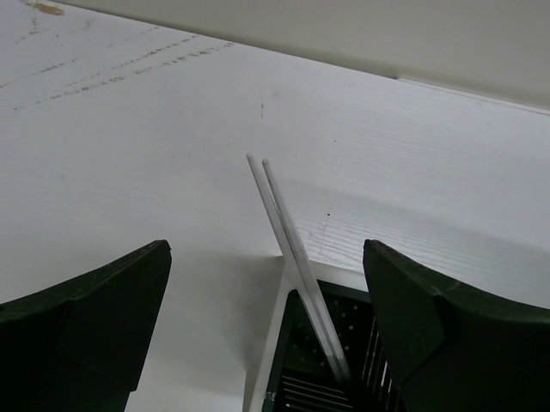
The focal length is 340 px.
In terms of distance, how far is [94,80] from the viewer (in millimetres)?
331

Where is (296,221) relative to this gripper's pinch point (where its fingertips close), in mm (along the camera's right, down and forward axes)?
(24, -6, 172)

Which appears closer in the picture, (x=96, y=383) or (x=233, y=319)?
(x=96, y=383)

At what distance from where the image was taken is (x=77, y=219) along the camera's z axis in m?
0.31

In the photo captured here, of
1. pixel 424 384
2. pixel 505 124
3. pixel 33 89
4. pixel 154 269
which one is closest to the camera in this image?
pixel 424 384

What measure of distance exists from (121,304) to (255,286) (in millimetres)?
214

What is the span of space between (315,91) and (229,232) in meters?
0.17

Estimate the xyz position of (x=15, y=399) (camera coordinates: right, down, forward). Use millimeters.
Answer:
(-51, 37, 65)

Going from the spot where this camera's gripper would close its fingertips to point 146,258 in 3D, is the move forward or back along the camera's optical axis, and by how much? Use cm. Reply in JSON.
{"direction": "back", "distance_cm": 2.8}

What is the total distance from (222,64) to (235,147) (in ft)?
0.29

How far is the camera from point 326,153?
0.33 meters

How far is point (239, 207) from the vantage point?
1.051ft

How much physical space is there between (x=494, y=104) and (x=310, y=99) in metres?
0.20

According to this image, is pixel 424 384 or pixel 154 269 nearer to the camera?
pixel 424 384

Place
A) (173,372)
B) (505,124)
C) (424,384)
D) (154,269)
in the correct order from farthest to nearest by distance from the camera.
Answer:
(505,124) → (173,372) → (154,269) → (424,384)

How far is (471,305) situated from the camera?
0.243 feet

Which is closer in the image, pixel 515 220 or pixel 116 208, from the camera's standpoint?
pixel 116 208

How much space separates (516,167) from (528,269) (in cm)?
10.4

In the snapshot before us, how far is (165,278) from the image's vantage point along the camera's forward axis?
0.14 meters

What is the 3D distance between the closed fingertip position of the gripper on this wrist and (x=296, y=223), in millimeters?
174

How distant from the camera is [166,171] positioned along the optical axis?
0.32 metres

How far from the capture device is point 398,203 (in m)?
0.33

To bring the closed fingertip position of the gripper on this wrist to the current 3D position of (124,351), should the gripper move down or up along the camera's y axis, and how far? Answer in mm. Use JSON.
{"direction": "down", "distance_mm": 28}

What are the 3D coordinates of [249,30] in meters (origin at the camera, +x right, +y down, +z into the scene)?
(-0.028, -0.179, 0.332)

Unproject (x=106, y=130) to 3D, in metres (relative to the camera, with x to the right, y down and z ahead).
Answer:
(-0.166, -0.079, 0.324)

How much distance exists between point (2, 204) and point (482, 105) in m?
0.49

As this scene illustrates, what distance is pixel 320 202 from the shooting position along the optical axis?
1.069 feet
